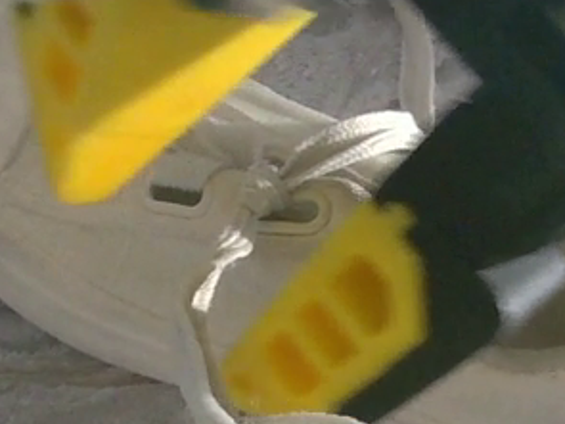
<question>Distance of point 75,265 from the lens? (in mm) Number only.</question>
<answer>218</answer>
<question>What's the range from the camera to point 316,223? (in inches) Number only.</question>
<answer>7.3</answer>
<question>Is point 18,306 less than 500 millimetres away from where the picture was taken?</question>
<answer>yes</answer>
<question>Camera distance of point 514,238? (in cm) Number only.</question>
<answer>8.9</answer>
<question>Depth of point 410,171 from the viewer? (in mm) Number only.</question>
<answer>97</answer>
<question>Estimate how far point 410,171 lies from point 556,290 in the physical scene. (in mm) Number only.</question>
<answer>119</answer>
